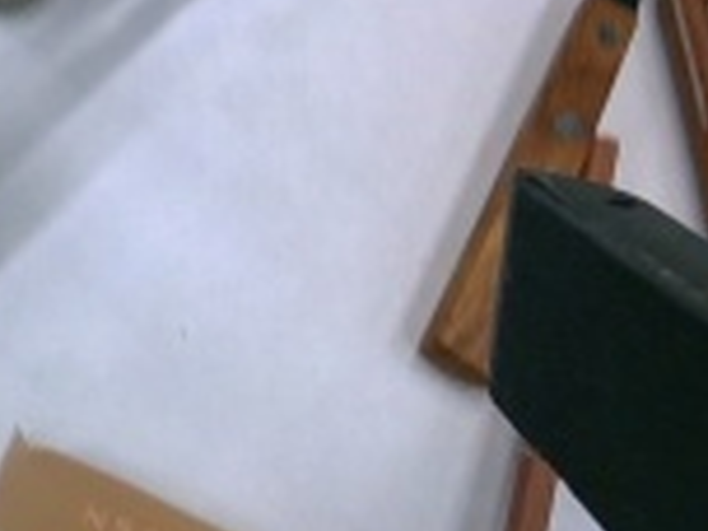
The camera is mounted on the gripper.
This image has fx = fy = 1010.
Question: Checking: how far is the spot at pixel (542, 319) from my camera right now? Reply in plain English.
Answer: The spot at pixel (542, 319) appears at a camera distance of 4.0 in.

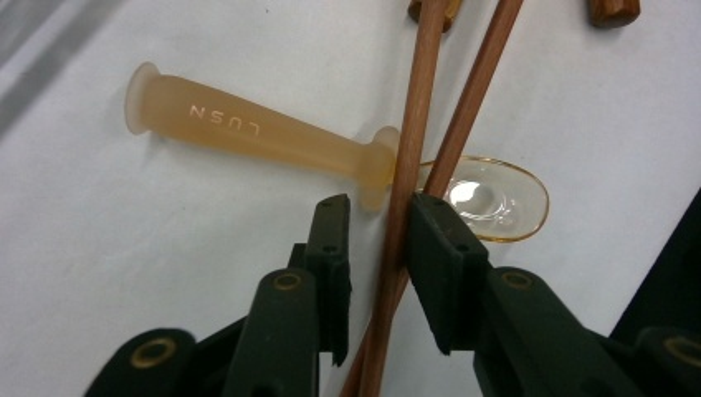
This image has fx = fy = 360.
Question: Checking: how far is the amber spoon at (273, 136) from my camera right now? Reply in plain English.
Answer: The amber spoon at (273, 136) appears at a camera distance of 4.3 in.

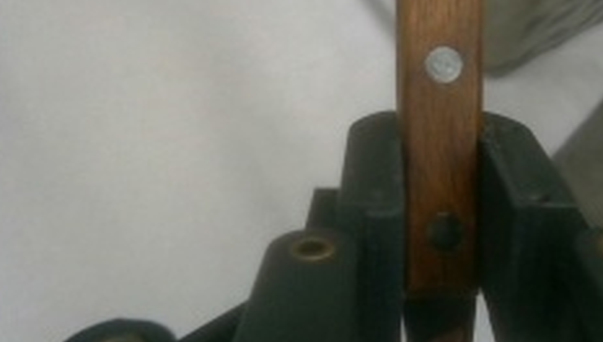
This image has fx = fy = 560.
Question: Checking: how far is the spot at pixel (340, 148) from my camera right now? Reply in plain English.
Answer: The spot at pixel (340, 148) appears at a camera distance of 8.4 in.

